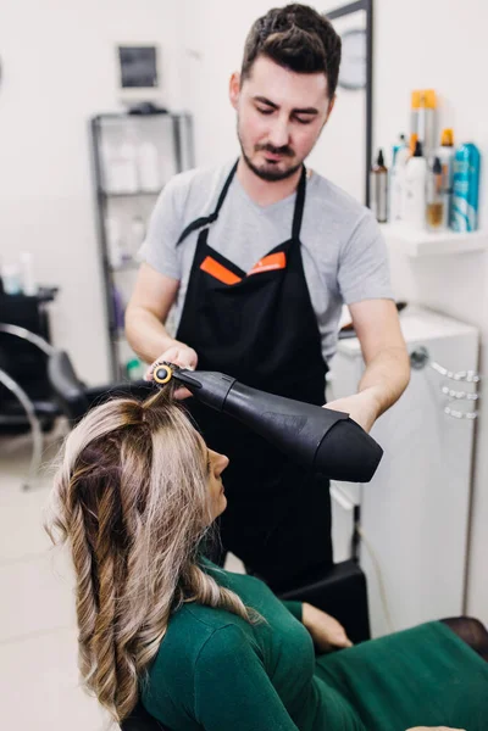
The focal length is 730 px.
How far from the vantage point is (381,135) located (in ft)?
7.09

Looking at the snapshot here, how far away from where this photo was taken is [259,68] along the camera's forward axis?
129 centimetres

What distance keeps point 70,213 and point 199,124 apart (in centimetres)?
85

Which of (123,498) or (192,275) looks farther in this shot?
(192,275)

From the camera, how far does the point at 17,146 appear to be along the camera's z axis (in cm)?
377

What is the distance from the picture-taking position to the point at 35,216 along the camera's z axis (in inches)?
153

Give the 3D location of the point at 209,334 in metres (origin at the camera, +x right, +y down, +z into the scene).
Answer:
(-0.07, -0.06, 1.44)

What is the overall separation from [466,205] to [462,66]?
1.10 feet

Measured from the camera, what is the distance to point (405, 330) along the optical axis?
6.14 ft

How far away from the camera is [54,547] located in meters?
1.17

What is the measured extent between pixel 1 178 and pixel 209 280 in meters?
2.74

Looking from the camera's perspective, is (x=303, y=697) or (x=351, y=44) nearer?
(x=303, y=697)

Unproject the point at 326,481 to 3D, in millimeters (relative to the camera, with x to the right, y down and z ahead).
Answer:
(165, 234, 1464)

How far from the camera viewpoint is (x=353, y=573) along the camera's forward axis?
157cm

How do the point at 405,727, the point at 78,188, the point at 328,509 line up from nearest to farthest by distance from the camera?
the point at 405,727 → the point at 328,509 → the point at 78,188

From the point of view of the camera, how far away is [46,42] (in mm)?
3676

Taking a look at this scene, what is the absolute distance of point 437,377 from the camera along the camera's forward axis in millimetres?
1861

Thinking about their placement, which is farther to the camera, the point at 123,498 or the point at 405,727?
the point at 405,727

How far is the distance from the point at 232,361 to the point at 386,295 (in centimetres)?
33

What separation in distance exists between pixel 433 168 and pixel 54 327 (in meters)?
2.74

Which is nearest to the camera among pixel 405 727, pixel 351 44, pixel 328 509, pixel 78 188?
pixel 405 727

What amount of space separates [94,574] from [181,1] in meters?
3.54

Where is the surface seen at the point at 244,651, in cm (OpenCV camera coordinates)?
(0, 39, 100)
